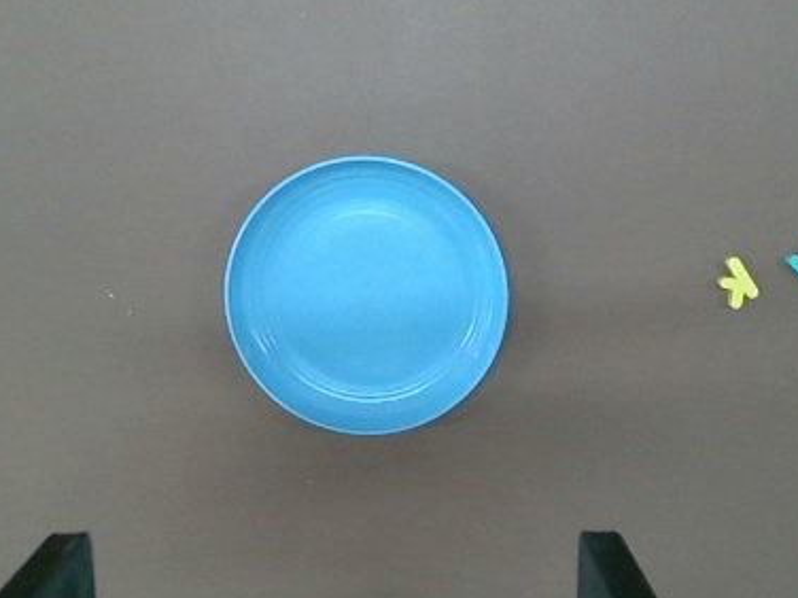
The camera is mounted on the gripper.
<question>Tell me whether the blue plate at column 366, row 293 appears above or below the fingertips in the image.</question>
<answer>above</answer>
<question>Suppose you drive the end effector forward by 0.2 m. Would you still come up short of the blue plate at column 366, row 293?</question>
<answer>yes</answer>
